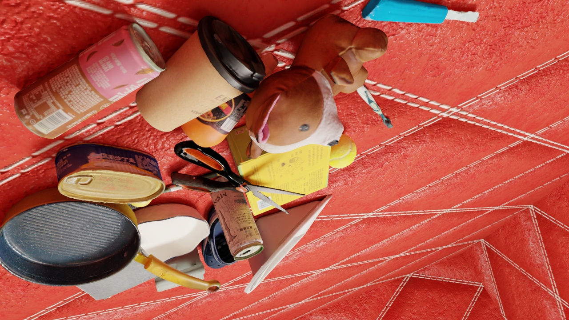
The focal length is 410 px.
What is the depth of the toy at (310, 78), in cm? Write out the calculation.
Edges: (332, 14), (255, 158)
Physical span parallel to the image plane: about 19.8 cm
Apparent span = sqrt((332 - 255)^2 + (158 - 14)^2) = 163 px
Distance = focal length * physical span / apparent span = 410 * 19.8 / 163 = 49.8 cm
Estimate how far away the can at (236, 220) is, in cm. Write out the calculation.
Edges: (225, 190), (250, 257)
Physical span parallel to the image plane: about 12.8 cm
Apparent span = sqrt((250 - 225)^2 + (257 - 190)^2) = 72 px
Distance = focal length * physical span / apparent span = 410 * 12.8 / 72 = 72.9 cm
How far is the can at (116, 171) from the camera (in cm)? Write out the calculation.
Edges: (55, 169), (163, 181)
Physical span parallel to the image plane: about 15.1 cm
Apparent span = sqrt((163 - 55)^2 + (181 - 169)^2) = 109 px
Distance = focal length * physical span / apparent span = 410 * 15.1 / 109 = 56.8 cm
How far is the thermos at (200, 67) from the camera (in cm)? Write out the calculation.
Edges: (242, 36), (159, 131)
Physical span parallel to the image plane: about 14.2 cm
Apparent span = sqrt((242 - 159)^2 + (131 - 36)^2) = 126 px
Distance = focal length * physical span / apparent span = 410 * 14.2 / 126 = 46.2 cm
